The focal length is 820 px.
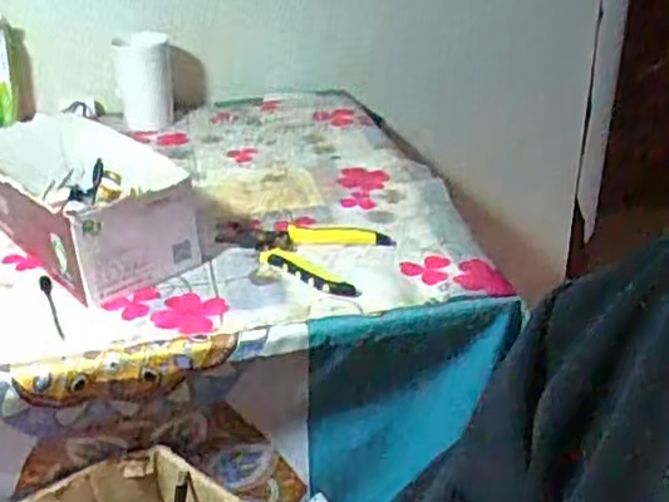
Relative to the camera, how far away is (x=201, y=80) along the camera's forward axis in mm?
1277

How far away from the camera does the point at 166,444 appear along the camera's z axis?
0.766m

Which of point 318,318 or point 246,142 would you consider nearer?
point 318,318

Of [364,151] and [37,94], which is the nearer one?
[364,151]

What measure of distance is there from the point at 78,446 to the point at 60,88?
64.4 cm

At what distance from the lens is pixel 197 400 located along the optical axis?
73.3 cm

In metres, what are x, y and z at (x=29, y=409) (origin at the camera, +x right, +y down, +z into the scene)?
(-0.254, 0.132, 0.672)

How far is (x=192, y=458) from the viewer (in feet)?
2.575

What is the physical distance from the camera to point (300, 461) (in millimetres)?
809

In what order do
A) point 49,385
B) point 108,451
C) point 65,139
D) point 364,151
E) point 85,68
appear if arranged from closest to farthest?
1. point 49,385
2. point 108,451
3. point 65,139
4. point 364,151
5. point 85,68

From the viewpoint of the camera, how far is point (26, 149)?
88.0cm

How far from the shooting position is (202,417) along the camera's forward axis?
0.750m

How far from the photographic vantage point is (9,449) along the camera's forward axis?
0.705 meters

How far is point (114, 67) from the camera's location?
1123 mm

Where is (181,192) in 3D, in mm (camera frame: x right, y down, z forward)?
(-148, -57, 786)

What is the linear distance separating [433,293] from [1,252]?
0.435 metres

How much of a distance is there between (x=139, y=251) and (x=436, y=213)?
316 millimetres

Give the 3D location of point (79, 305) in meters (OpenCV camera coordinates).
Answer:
(-0.228, 0.049, 0.722)

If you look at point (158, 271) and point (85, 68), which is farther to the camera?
point (85, 68)

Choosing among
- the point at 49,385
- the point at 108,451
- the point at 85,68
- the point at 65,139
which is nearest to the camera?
the point at 49,385

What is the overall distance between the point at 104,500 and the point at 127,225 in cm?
26.3

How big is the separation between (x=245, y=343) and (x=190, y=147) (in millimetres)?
413

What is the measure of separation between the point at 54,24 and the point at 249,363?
1.802ft
